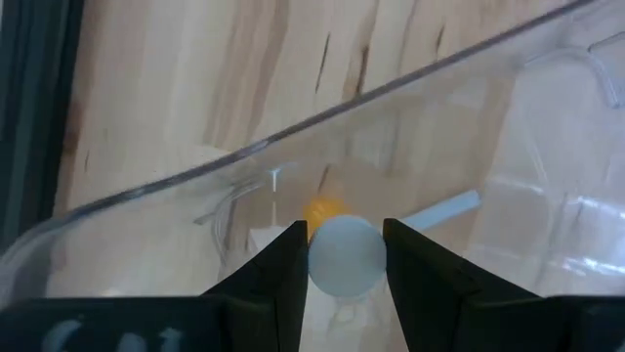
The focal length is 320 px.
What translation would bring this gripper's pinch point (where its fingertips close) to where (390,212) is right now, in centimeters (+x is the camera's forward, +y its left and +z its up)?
(6.5, -3.1, 0.1)

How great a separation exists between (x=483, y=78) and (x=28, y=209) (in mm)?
256

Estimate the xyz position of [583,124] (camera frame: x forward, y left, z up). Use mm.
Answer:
(169, -145, 29)

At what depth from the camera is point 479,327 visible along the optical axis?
52 mm

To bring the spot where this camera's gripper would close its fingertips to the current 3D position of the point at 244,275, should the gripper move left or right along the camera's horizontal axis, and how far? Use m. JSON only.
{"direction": "left", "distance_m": 0.025}

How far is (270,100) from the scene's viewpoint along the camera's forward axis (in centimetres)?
16.9

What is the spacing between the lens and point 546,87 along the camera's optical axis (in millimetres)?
167

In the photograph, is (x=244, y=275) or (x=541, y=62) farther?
(x=541, y=62)

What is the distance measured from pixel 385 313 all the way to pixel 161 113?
0.167m

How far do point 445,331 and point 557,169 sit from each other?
15.6 cm

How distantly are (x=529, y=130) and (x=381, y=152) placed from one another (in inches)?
3.20

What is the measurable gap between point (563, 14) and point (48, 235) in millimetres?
305

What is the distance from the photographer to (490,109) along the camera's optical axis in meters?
0.168

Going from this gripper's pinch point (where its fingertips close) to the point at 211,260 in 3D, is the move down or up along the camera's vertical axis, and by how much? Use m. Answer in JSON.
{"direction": "down", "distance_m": 0.027}

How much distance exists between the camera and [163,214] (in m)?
0.175

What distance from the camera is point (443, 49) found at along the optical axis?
16.5 centimetres

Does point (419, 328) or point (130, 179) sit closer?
point (419, 328)

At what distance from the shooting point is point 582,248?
0.177 metres

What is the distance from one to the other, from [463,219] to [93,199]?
20.6 cm

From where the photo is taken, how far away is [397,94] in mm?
168

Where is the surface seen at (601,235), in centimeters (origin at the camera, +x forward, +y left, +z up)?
(17.6, -16.0, -3.1)

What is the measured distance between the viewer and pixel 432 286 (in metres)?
0.068

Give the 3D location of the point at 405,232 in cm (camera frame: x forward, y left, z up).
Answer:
(9.3, -2.6, -1.6)

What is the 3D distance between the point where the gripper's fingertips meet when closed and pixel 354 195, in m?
0.066
